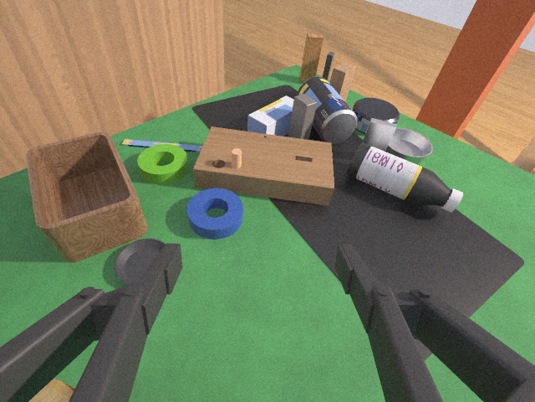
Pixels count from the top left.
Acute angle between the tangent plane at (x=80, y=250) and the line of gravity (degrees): 0 degrees
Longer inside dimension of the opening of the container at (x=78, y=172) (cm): 13 centimetres
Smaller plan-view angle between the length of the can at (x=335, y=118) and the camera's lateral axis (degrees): 74 degrees
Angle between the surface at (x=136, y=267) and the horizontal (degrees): 0 degrees
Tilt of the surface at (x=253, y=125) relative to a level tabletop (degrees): 90 degrees
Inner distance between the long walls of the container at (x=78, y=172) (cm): 8 centimetres
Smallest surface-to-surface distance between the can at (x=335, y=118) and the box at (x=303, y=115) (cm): 1 centimetre
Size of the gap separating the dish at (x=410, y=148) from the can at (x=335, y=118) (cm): 5 centimetres
